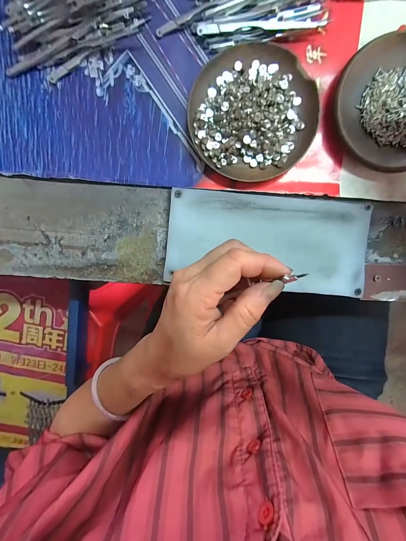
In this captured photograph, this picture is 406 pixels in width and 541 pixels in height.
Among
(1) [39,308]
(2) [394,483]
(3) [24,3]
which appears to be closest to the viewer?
(2) [394,483]

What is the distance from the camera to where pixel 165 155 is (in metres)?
0.245

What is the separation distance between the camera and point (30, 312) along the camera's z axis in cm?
45.0

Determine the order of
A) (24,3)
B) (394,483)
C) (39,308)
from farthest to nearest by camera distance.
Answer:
(39,308), (24,3), (394,483)

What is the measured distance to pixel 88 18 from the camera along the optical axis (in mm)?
218

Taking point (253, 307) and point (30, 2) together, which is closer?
point (253, 307)

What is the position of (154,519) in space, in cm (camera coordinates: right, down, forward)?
(-3.2, 16.5, 16.3)

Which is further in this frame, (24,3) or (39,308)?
(39,308)

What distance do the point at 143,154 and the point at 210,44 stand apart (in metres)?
0.116

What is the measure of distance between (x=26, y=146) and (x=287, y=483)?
36.8 cm

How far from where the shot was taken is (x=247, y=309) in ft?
0.550

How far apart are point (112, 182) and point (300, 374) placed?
27.7 cm

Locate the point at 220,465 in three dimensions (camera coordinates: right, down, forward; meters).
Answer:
(0.014, 0.158, 0.201)

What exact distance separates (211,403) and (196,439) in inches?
1.61

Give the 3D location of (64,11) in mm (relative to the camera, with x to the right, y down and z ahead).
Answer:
(-118, -221, 210)

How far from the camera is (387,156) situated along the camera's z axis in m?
0.233

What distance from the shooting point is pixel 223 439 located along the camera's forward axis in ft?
0.698

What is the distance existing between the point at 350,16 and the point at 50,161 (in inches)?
12.31

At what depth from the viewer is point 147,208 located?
254 mm

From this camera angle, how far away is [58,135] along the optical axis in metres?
0.245

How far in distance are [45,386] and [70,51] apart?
1.711 ft

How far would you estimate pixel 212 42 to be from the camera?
226 millimetres

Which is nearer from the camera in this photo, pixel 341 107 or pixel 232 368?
pixel 341 107
